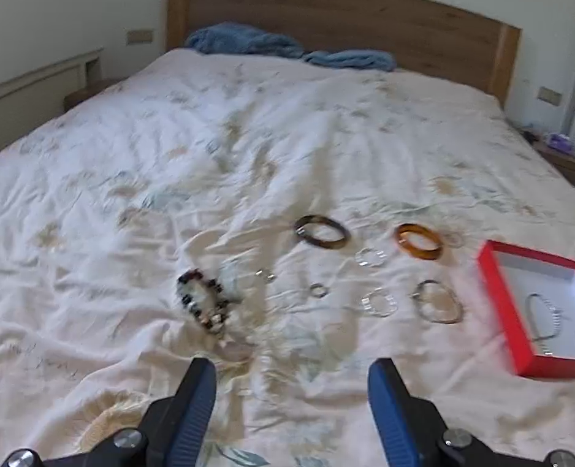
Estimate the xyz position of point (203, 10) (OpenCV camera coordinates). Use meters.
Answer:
(-0.440, -1.179, 1.700)

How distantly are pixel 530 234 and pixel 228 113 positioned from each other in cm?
78.2

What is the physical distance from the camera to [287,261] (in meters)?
0.481

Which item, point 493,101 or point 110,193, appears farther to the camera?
point 493,101

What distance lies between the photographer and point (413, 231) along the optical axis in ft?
1.799

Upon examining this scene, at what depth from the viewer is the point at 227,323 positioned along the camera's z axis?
1.242 ft

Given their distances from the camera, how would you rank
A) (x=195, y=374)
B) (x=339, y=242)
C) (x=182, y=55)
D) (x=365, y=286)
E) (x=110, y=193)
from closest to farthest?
(x=195, y=374) → (x=365, y=286) → (x=339, y=242) → (x=110, y=193) → (x=182, y=55)

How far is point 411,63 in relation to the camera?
5.667ft

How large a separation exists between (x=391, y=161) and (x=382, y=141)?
0.427ft

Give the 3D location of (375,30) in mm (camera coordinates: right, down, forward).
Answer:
(433, -1032, 1668)

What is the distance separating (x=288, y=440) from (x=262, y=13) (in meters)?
1.916

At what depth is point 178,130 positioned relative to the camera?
0.856 meters

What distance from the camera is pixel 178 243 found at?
469 millimetres

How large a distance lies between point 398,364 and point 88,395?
291 mm

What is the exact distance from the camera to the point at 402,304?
1.420 ft

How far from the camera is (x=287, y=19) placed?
1.690 meters

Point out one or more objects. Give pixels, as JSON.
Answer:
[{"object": "beaded bracelet", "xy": [205, 298]}]

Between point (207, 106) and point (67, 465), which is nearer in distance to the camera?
point (67, 465)
